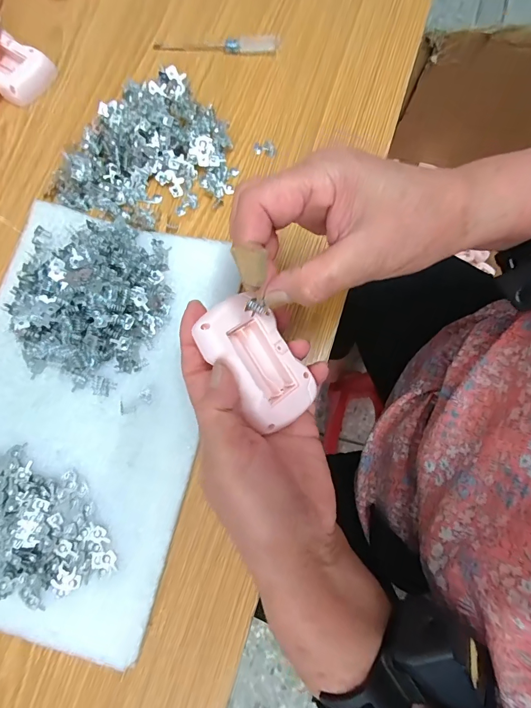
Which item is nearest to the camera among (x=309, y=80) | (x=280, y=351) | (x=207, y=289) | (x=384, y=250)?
(x=384, y=250)

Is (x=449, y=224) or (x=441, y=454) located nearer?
(x=449, y=224)

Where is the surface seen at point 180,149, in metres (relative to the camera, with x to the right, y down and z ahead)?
(-0.074, -0.178, 0.322)

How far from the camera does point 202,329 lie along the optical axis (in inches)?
8.56

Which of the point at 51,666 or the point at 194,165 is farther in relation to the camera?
the point at 194,165

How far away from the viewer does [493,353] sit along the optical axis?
10.47 inches

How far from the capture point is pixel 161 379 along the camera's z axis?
279 mm

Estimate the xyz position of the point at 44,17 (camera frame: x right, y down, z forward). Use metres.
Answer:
(-0.220, -0.336, 0.370)

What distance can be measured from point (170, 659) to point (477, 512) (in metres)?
0.227

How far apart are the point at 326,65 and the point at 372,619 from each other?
44.8 centimetres

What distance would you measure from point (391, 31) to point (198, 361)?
14.56 inches

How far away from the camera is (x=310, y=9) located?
0.365m

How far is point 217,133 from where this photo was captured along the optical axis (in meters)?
0.325

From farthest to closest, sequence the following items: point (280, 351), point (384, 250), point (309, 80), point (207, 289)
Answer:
1. point (309, 80)
2. point (207, 289)
3. point (280, 351)
4. point (384, 250)

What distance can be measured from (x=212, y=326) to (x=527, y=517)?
20.4 cm

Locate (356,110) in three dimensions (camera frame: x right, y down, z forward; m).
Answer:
(0.084, -0.225, 0.343)

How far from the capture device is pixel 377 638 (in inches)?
8.20

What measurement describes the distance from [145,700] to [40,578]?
4.22 inches

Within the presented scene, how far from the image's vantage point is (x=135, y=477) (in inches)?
10.41

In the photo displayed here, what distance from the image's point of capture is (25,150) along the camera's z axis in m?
0.341

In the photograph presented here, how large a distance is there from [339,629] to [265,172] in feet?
1.121

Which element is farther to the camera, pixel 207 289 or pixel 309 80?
pixel 309 80

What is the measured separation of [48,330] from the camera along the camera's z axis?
0.898 ft
